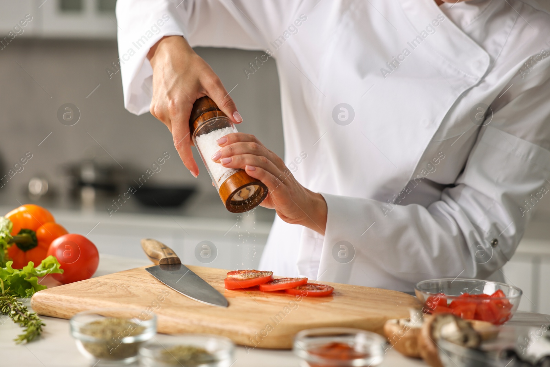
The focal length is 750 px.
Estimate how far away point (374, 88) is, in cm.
109.9
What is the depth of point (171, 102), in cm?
97.6
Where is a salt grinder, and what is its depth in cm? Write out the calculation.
Position in the image: (221, 175)
Opposite edges: (196, 100), (247, 211)
Size in the image = sqrt((247 - 196)**2 + (211 - 100)**2) = 122 px
Real size ~ 14.9 cm
Depth = focal length * real size / size in the image = 750 * 14.9 / 122 = 91.6 cm
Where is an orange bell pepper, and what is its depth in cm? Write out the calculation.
Position in the image: (32, 234)
Opposite edges: (21, 268), (40, 206)
Size in the image = sqrt((40 - 21)**2 + (268 - 206)**2) = 65 px
Real size ~ 9.4 cm
Depth = focal length * real size / size in the image = 750 * 9.4 / 65 = 108.5 cm
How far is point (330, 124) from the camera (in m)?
1.14
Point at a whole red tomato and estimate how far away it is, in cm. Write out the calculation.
Position in the image: (74, 257)
Opposite edges: (62, 235), (86, 278)
Size in the image = sqrt((86 - 62)**2 + (278 - 235)**2) = 49 px
Real size ~ 6.8 cm
Depth = focal length * real size / size in the image = 750 * 6.8 / 49 = 104.1 cm
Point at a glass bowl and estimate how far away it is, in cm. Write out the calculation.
Position in the image: (470, 305)
Opposite edges: (415, 292), (518, 303)
Size in the image = sqrt((518 - 415)**2 + (303 - 292)**2) = 104 px
Real size ~ 11.5 cm
Depth = focal length * real size / size in the image = 750 * 11.5 / 104 = 82.9 cm
